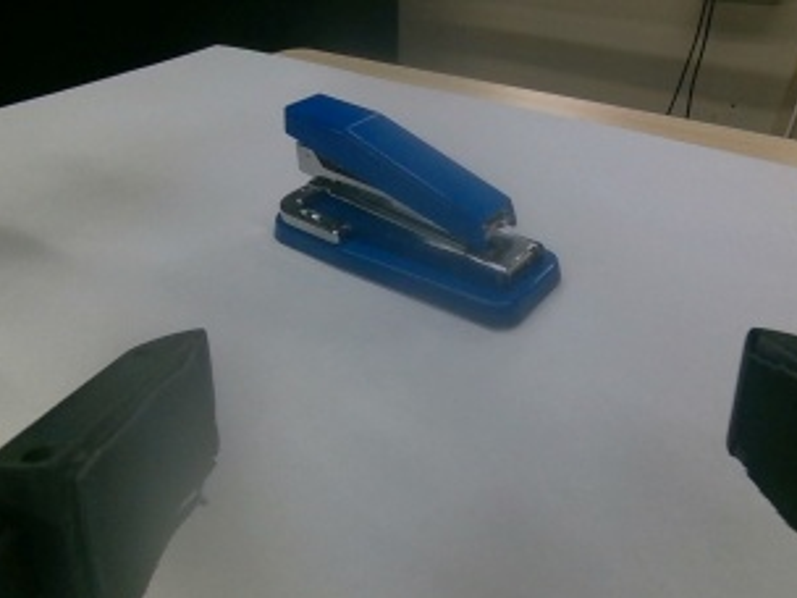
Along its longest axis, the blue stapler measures 5.1 inches.
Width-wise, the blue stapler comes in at 2.3 inches.
